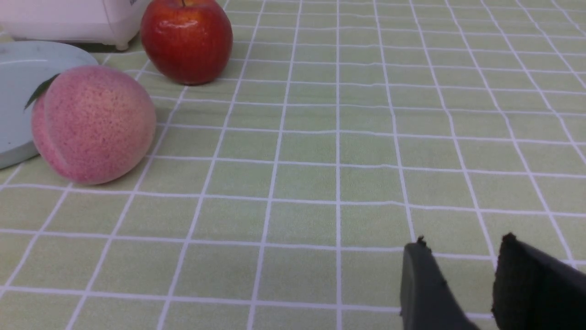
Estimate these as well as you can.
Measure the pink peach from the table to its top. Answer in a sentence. In this pose, the height of the pink peach is 75 millimetres.
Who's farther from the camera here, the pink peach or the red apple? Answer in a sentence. As for the pink peach and the red apple, the farther away is the red apple.
